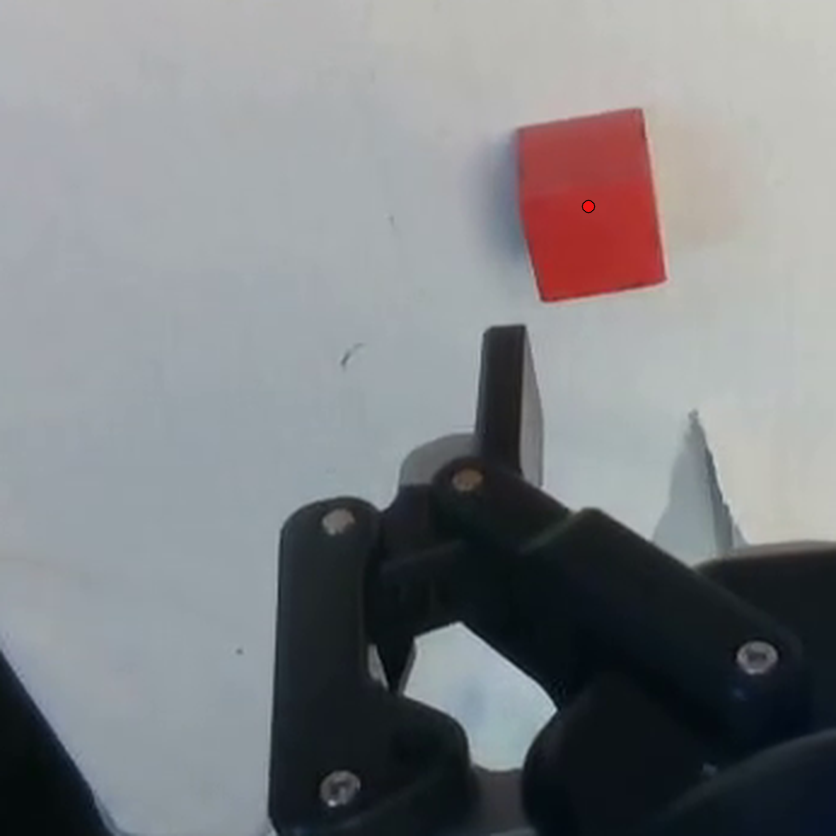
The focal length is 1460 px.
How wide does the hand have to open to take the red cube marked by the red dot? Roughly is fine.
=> 50 mm
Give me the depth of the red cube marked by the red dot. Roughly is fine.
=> 536 mm
